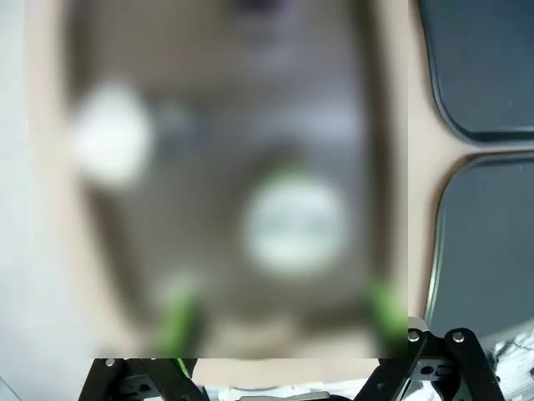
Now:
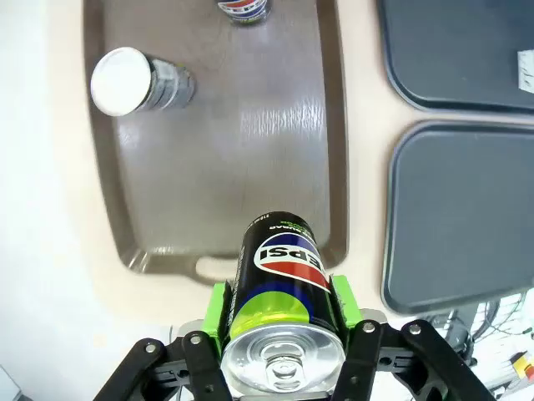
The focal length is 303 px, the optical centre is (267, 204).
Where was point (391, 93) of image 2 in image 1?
[441, 125]
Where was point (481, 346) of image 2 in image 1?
[505, 363]
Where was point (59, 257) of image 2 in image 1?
[60, 312]
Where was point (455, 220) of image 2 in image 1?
[499, 258]
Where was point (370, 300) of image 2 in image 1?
hidden
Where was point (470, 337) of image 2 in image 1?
[494, 357]
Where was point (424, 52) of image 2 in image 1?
[474, 75]
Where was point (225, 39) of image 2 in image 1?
[243, 62]
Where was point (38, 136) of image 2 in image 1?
[23, 180]
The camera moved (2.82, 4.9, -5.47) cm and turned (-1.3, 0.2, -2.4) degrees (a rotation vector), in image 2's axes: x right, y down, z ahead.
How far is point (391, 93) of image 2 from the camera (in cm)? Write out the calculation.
Same point in image 1: (441, 125)
Lens distortion: too large to triangulate
Depth: about 29.7 cm
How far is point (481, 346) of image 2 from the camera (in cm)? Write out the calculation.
Same point in image 1: (505, 363)
Lens distortion: too large to triangulate
Depth: about 58.9 cm
